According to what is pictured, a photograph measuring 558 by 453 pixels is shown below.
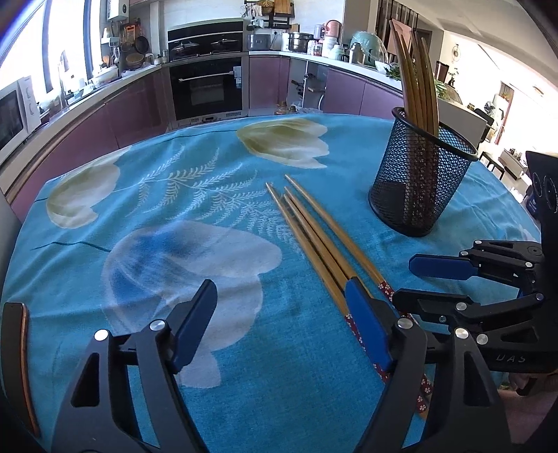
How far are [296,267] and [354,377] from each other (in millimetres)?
87

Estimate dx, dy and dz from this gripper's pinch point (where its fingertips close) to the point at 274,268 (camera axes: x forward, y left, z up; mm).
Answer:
(20, 5, 4)

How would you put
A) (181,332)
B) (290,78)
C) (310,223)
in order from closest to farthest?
1. (181,332)
2. (310,223)
3. (290,78)

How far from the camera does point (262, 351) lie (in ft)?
0.36

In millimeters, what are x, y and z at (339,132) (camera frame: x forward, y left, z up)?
(301, -88, 142)

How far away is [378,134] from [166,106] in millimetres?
2269

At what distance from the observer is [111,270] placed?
13.2 centimetres

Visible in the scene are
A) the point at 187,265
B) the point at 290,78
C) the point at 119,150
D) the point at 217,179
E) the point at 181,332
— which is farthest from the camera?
the point at 290,78

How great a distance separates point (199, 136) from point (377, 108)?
896mm

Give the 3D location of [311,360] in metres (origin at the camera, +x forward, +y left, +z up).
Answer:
(0.108, -0.018, -0.080)

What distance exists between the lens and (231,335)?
115 mm

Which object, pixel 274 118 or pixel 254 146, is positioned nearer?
pixel 254 146

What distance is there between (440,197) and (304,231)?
126 mm

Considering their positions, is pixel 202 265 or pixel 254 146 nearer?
pixel 202 265

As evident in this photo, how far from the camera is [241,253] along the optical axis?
15.7cm

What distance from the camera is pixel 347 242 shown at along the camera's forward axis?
16.8 cm

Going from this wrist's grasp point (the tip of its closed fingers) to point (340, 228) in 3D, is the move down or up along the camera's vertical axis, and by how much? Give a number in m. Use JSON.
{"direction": "up", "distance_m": 0.032}

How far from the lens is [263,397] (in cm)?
9.1

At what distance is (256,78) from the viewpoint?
1875mm

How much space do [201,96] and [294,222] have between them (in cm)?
230.7

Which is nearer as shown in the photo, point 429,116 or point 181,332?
point 181,332

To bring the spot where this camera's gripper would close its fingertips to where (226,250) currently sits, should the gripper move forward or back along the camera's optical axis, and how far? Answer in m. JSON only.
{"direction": "forward", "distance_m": 0.027}

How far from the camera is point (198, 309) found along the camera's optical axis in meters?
0.09

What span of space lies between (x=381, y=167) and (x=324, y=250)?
103 millimetres

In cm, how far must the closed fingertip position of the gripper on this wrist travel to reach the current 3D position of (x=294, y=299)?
1.7

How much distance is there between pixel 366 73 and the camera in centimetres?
77.3

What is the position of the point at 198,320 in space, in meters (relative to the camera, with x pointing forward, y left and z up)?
(0.083, 0.037, -0.042)
